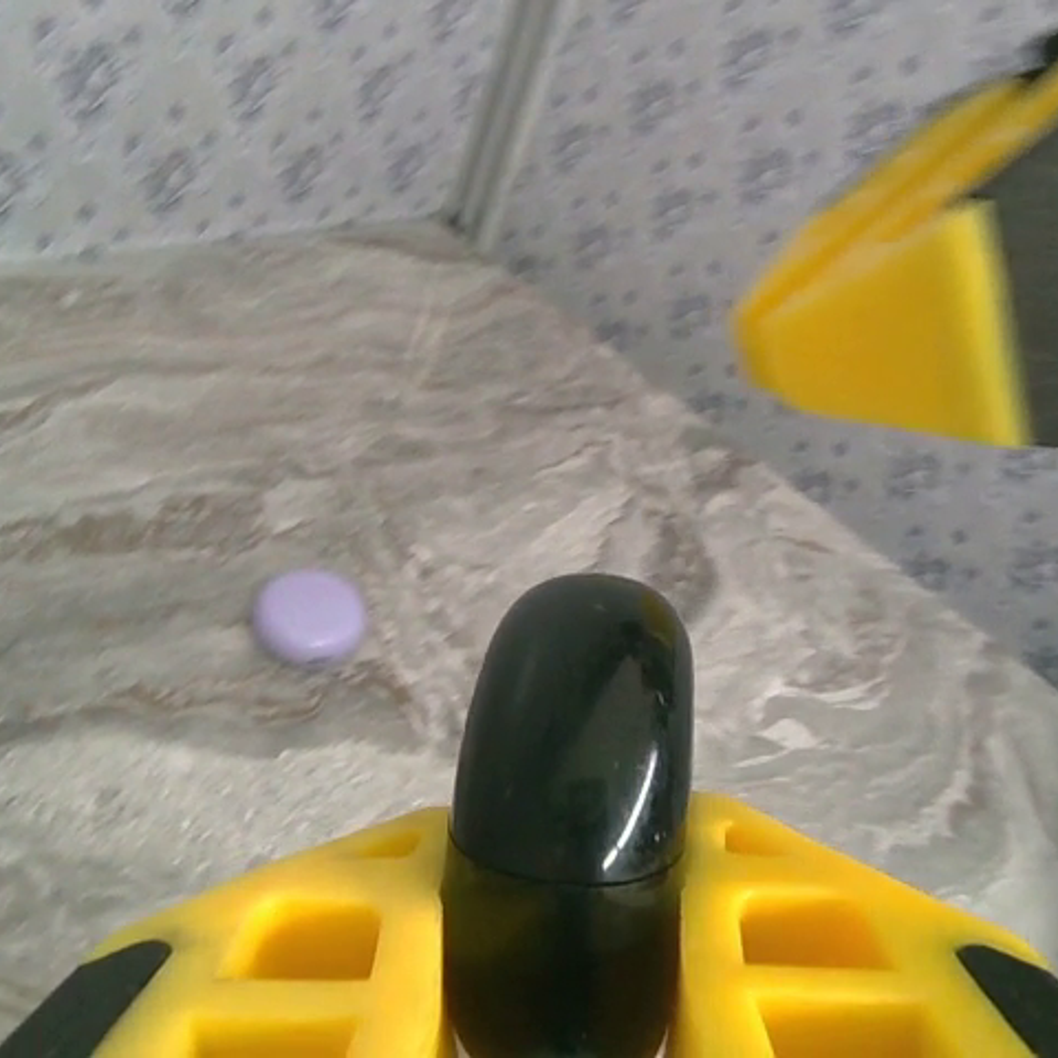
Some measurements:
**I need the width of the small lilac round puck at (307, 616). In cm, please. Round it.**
I'd say 5 centimeters.

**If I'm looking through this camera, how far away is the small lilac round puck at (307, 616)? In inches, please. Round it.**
It's about 15 inches away.

